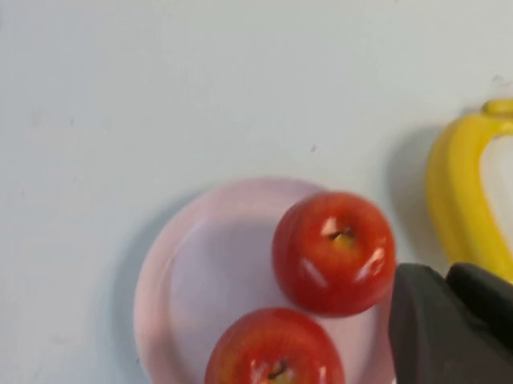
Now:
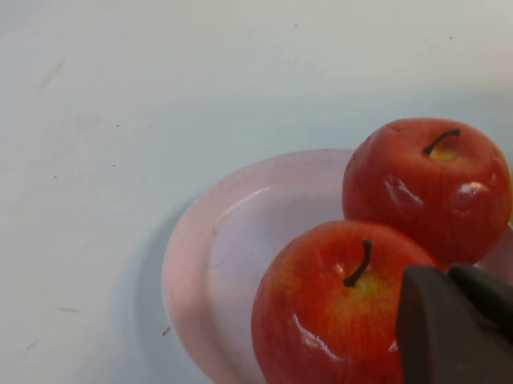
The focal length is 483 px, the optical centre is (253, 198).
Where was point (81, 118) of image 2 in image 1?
[32, 115]
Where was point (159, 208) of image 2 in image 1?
[121, 231]
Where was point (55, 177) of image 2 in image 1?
[20, 192]
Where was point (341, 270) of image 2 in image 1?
[267, 371]
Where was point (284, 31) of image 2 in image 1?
out of view
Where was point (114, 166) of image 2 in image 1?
[73, 179]
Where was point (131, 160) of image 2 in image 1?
[89, 173]
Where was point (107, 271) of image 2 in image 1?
[84, 298]
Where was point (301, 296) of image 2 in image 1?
out of view
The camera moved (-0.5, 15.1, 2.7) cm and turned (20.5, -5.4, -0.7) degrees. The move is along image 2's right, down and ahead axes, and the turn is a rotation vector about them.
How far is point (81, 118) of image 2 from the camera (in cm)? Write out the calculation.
Same point in image 1: (32, 115)
Lens distortion: small
With the camera's turn undone = (32, 115) rotated by (-20.5, 5.4, 0.7) degrees = (85, 287)
Disparity in y = 287 - 118 = 169 px
Pixels from centre = 287 - 198 = 89 px
Depth = (focal length · move down - pixels from centre · move ahead) / disparity = (483 · 15.1 - 89 · 2.7) / 169 = (7293.3 - 240.3) / 169 = 7053 / 169 = 41.7 cm
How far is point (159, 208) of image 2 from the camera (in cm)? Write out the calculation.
Same point in image 1: (121, 231)
Lens distortion: small
With the camera's turn undone = (121, 231) rotated by (-20.5, 5.4, 0.7) degrees = (158, 413)
Disparity in y = 413 - 208 = 205 px
Pixels from centre = 413 - 198 = 215 px
Depth = (focal length · move down - pixels from centre · move ahead) / disparity = (483 · 15.1 - 215 · 2.7) / 205 = (7293.3 - 580.5) / 205 = 6712.8 / 205 = 32.7 cm
